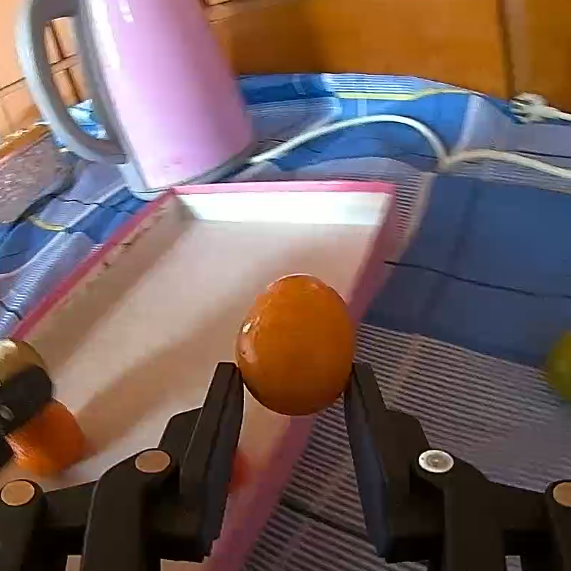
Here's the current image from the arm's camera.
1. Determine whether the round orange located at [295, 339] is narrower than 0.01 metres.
Nope
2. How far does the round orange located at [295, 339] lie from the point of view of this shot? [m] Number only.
0.110
